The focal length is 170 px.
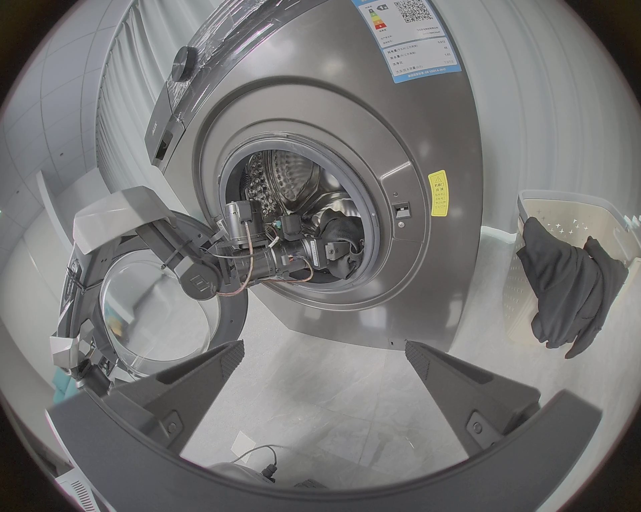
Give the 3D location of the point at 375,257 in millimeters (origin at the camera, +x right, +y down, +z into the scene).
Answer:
(87, 4, 268)

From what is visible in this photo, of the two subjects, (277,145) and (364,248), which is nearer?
(277,145)

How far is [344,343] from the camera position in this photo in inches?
22.57

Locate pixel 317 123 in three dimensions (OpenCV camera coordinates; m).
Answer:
(-0.003, -0.152, 0.170)

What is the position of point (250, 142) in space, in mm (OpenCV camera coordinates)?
(-100, -163, 211)

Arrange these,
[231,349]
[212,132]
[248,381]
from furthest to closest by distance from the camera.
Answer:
[248,381] > [212,132] > [231,349]

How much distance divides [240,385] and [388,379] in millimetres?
581

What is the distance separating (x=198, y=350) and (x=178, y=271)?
320mm

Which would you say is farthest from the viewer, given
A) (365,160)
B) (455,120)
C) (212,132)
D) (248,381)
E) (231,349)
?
(248,381)

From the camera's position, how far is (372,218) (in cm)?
22.4

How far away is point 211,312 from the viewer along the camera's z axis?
1.205 ft

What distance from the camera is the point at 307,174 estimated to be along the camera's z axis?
1.720 ft

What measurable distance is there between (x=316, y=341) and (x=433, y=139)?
26.74 inches

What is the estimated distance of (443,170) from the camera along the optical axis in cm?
14.7

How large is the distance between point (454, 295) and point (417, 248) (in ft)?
0.41

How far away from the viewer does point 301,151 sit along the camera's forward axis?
19.6 centimetres

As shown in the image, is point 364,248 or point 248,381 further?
point 248,381

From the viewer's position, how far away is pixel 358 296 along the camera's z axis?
0.36 meters

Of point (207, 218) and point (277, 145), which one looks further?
point (207, 218)

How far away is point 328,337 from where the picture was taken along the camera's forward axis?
59.0 centimetres

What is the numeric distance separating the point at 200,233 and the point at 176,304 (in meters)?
0.18

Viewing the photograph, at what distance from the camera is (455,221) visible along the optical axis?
0.576 ft

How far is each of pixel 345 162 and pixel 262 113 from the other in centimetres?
12.8
